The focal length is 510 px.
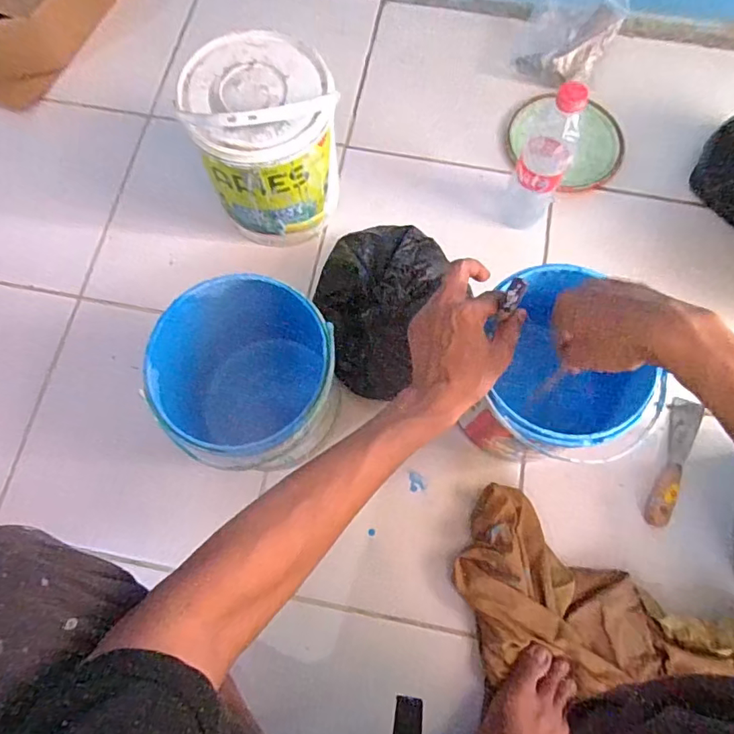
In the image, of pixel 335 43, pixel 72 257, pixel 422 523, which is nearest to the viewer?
pixel 422 523

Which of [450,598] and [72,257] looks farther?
[72,257]

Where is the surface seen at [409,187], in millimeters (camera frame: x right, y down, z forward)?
(62, -261, 736)

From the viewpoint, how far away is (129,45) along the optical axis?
830 mm

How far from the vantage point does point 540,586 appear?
0.561 metres

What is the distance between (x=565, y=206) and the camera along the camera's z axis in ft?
2.448

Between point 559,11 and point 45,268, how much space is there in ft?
2.766

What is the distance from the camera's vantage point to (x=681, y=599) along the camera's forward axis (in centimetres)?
54.7

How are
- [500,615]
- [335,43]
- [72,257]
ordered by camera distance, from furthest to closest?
1. [335,43]
2. [72,257]
3. [500,615]

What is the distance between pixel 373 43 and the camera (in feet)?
2.646

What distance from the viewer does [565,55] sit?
74.4 cm

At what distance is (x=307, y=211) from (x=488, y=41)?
1.434 feet

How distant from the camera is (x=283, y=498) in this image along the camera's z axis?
35.3 cm

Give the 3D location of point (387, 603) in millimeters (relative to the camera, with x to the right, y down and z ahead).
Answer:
(23, 270, 579)

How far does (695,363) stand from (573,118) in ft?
1.120

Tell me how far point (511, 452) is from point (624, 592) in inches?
7.58

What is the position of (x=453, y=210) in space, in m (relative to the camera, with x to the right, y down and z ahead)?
(0.124, -0.226, 0.729)

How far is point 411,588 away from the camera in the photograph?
584 mm

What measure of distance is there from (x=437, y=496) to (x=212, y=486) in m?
0.276

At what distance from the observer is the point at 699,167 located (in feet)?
2.376

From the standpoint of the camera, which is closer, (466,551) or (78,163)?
(466,551)

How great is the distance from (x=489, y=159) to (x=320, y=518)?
23.90 inches
